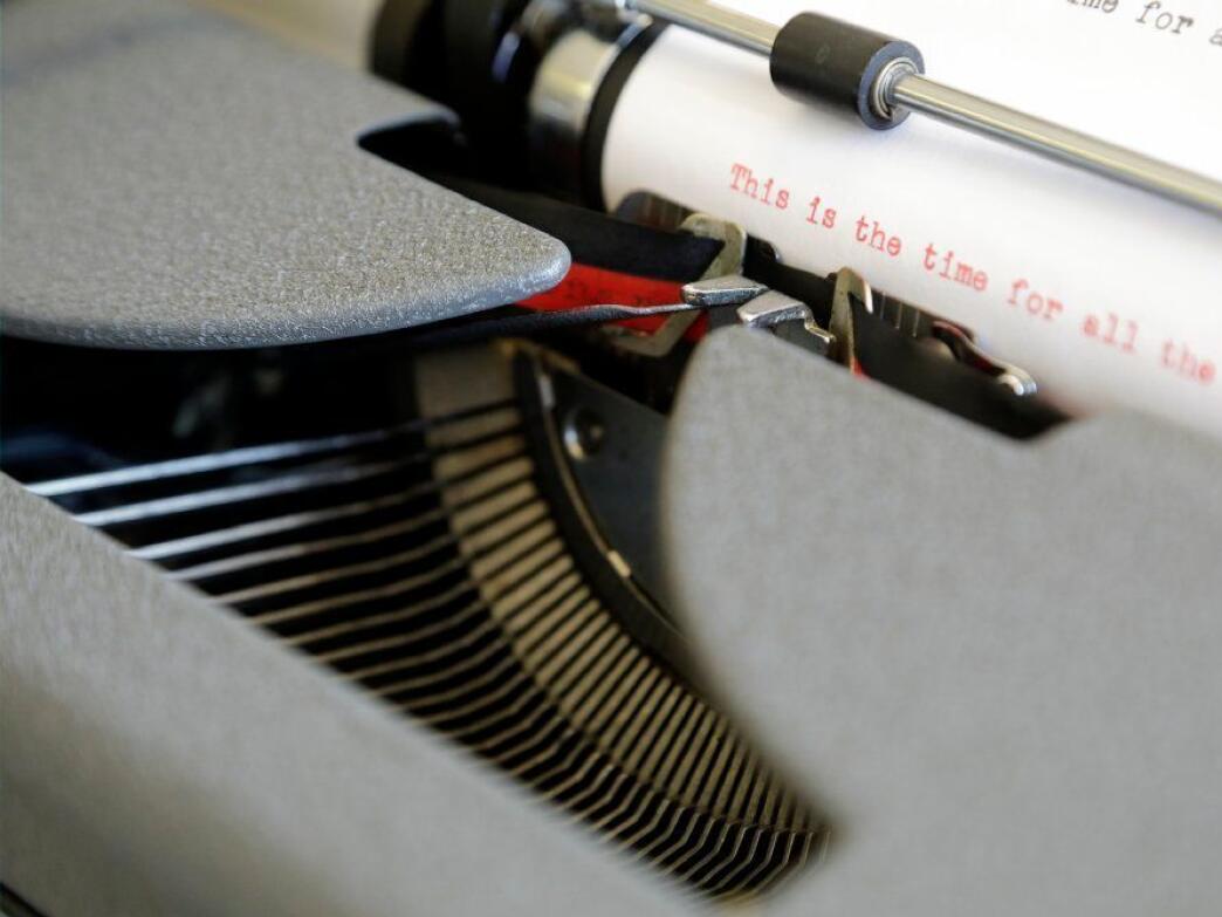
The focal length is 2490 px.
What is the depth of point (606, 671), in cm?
34.3
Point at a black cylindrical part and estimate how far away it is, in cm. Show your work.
Pixel: (837, 64)
Edges: (775, 45), (920, 70)
Apparent span = √((920 − 775)² + (70 − 45)²) = 147 px
Actual span ≈ 1.9 cm
Distance from the camera = focal length × actual span ÷ apparent span = 2490 × 1.9 ÷ 147 = 32.2 cm
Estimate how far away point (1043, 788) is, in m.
0.258
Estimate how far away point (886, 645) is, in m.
0.269
